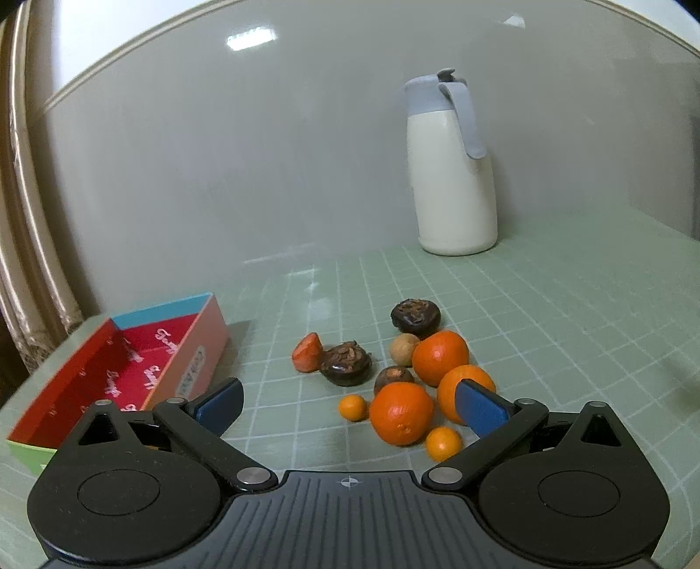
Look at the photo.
Which of the spot at [111, 317] and the tan round fruit near [404, 349] is at the greater distance from the camera? the spot at [111, 317]
For this image, determine the depth of the grey lid near [425, 97]. Roughly is fine. 38 cm
Relative to the red strawberry near [307, 351], how far back does the open red box near [127, 372] sit? Roughly is fine. 5 cm
What's the camera's distance to the spot at [138, 444]? Roughly is fine. 6 cm
